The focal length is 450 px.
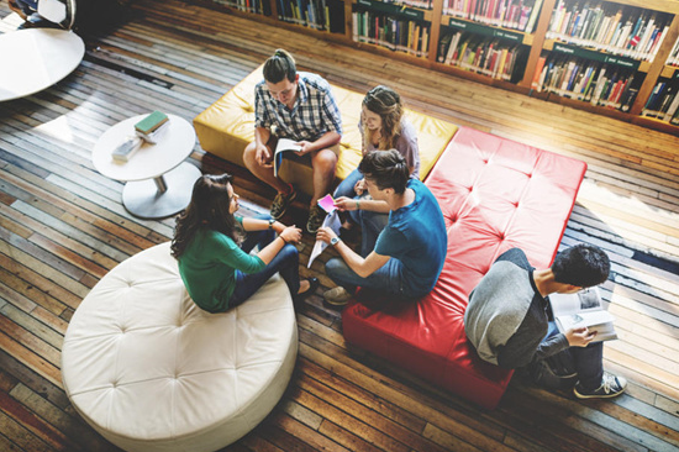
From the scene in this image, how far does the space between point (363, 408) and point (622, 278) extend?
1924 mm

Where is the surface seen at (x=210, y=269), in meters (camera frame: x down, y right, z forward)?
(0.21, -0.62, 2.17)

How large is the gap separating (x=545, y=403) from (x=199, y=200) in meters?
2.10

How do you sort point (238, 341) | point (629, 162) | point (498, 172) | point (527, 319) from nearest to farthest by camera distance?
point (527, 319) < point (238, 341) < point (498, 172) < point (629, 162)

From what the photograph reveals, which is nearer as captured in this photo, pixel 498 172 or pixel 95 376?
pixel 95 376

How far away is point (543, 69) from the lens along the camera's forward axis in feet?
13.4

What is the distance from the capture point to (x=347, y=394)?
2.54m

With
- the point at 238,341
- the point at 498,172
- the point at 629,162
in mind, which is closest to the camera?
the point at 238,341

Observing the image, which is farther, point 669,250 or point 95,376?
point 669,250

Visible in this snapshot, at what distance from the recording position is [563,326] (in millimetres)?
2104

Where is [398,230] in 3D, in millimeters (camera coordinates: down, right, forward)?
(20, 273, 2089)

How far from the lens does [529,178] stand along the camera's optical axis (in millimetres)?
3032

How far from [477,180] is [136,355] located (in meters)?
2.30

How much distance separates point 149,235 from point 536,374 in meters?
2.73

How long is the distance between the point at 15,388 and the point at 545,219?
3.32 m

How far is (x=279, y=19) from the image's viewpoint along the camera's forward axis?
5.23m

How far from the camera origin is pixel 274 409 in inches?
97.9

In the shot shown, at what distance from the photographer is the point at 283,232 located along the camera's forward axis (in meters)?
2.49

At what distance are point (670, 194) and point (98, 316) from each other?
13.2 ft

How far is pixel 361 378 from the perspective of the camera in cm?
259

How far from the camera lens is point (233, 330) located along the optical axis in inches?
92.4

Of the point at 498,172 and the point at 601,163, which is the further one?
the point at 601,163

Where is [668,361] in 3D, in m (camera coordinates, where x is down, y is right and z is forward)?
(0.79, 1.91, 2.58)
